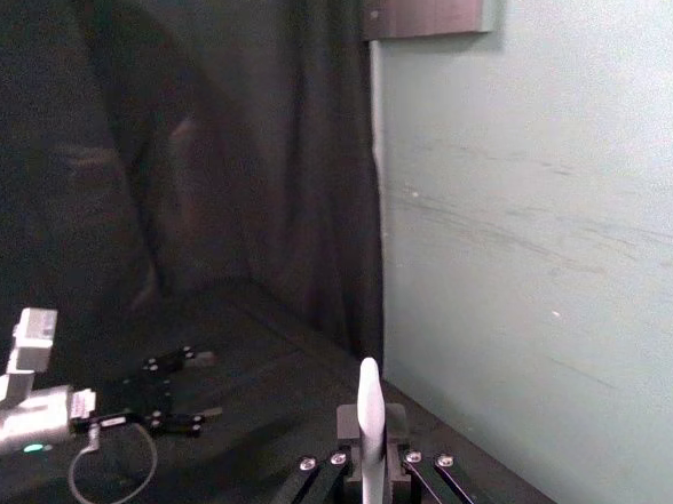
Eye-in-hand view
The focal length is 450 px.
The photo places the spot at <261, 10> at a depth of 82.5 centimeters.
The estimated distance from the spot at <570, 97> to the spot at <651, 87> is 10.2 centimeters.
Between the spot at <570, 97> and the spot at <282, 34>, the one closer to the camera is the spot at <570, 97>.
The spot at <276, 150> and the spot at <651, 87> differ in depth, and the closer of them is the spot at <651, 87>.
